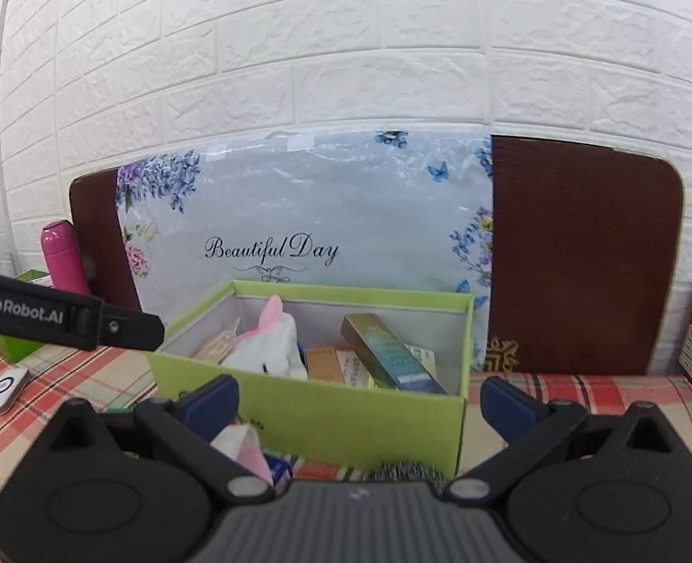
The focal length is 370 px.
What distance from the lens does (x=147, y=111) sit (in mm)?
432

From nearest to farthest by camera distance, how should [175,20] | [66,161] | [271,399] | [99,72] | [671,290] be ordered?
[271,399]
[671,290]
[175,20]
[99,72]
[66,161]

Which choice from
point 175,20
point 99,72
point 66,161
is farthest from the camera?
point 66,161

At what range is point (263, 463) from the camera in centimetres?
23.5

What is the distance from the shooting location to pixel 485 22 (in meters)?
0.287

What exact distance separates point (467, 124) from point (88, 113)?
22.31 inches

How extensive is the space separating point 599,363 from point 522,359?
94 millimetres

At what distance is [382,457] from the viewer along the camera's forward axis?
26.1 cm

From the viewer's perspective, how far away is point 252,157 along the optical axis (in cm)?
38.6

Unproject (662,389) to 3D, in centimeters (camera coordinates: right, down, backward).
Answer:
(33.6, 11.5, -28.6)

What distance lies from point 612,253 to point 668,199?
0.089 metres

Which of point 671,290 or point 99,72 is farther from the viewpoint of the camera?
point 99,72

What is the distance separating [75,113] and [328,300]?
541mm

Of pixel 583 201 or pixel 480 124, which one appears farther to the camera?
pixel 480 124

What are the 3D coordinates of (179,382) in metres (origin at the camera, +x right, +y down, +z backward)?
(-0.148, 0.088, -0.304)

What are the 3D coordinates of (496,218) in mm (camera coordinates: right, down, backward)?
(142, -60, -335)

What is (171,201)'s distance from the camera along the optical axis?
0.436 meters

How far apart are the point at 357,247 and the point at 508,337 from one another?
0.185 m

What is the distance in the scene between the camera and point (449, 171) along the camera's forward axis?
33.1 centimetres

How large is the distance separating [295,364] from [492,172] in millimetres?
250

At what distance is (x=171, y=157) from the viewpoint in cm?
42.3

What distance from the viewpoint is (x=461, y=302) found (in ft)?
1.176

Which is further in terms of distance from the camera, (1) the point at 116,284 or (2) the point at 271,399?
(1) the point at 116,284
